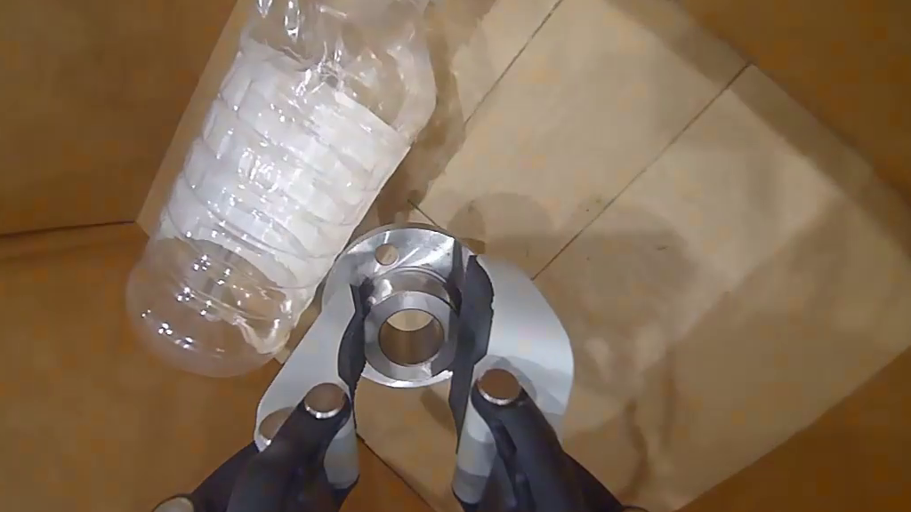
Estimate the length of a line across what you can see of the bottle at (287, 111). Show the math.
Physical size ≈ 6.7 cm
Endpoints: (222, 82), (401, 163)
Apparent size = √((401 - 222)² + (163 - 82)²) = 196 px
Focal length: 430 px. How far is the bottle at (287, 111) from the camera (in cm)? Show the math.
Distance from the camera = focal length · physical size / apparent size = 430 · 6.7 / 196 = 14.7 cm
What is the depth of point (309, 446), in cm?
7.5
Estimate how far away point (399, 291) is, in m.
0.116
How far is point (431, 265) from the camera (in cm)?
12.0
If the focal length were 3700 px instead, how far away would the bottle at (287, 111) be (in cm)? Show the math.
Distance from the camera = focal length · physical size / apparent size = 3700 · 6.7 / 196 = 126.5 cm
